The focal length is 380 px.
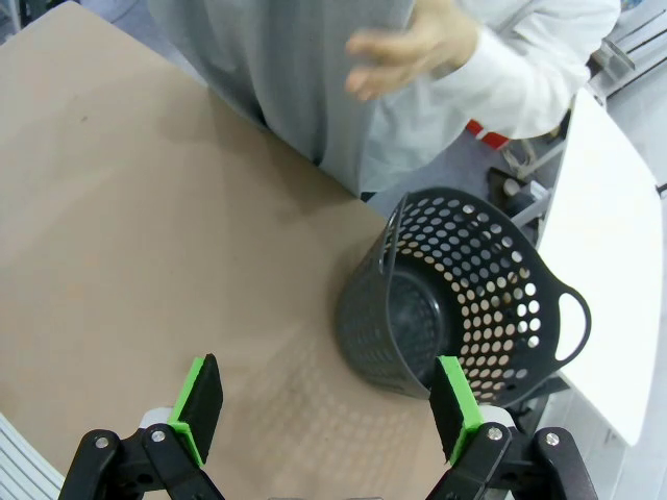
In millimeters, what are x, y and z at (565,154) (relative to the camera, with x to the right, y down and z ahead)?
(660, -305, 906)

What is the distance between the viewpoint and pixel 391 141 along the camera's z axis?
0.56 metres

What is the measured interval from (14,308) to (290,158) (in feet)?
1.56

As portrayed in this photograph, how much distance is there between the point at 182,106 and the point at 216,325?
36.1 centimetres

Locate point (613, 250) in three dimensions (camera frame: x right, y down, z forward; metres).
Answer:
(0.781, -0.031, 0.852)

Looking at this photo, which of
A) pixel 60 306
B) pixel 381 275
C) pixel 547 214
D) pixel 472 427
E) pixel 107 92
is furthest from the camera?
pixel 547 214

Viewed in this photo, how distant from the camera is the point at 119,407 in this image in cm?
39.3

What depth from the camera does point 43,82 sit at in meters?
0.48

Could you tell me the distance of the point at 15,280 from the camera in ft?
1.27

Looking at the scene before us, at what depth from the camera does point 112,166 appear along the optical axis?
1.587 feet

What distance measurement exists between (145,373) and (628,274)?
1175mm

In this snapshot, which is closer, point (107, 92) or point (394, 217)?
point (394, 217)

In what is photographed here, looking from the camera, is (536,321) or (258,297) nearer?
(536,321)

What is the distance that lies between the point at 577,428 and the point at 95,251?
180.6cm

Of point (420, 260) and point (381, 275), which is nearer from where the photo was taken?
point (381, 275)

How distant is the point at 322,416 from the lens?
476mm

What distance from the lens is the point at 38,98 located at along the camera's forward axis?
467mm

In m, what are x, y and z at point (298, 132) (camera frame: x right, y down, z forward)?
(-0.052, -0.190, 0.533)

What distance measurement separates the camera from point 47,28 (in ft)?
1.66

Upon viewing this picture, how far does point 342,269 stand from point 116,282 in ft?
1.05

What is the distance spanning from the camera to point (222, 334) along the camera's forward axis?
1.534 ft

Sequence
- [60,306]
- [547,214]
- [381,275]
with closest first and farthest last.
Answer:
[381,275] → [60,306] → [547,214]

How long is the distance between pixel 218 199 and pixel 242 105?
0.17 m
